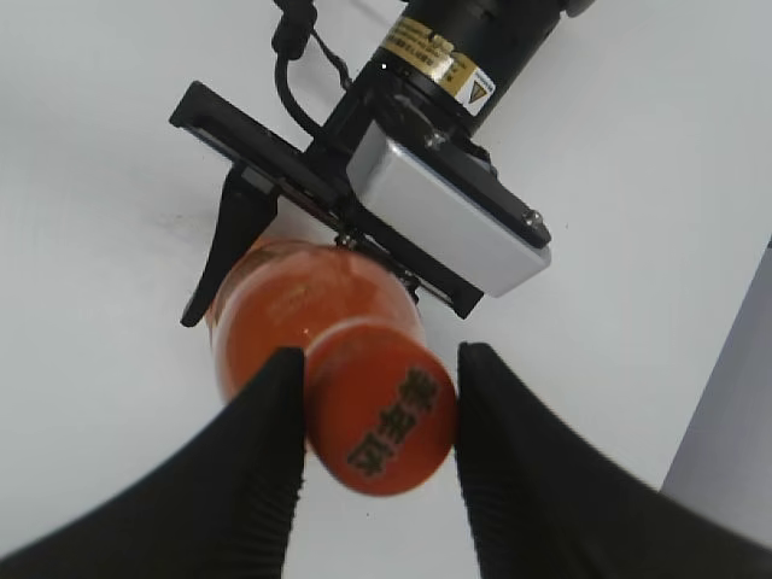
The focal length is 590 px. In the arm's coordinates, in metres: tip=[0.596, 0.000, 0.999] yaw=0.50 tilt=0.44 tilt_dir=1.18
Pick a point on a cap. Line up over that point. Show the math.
Cap: pixel (385, 423)
Going straight down, the gripper lands at: (382, 393)
Error right in the picture ≈ -0.004 m
Error up in the picture ≈ -0.003 m
Picture right, in the arm's axes = (cos(yaw), sin(yaw)) = (cos(0.50), sin(0.50)) = (0.878, 0.479)
Picture up, in the arm's axes = (-sin(yaw), cos(yaw)) = (-0.479, 0.878)
Move = error right × picture right + error up × picture up = -0.004 × (0.878, 0.479) + (-0.003) × (-0.479, 0.878) = (-0.002, -0.005) m
Goal = tip + move = (0.596, 0.000) + (-0.002, -0.005) = (0.594, -0.005) m
Length of the move = √((-0.002)² + (-0.005)²) = 0.005 m
Lined up before the move (within 0.02 m)? 0.005 < 0.02, so yes
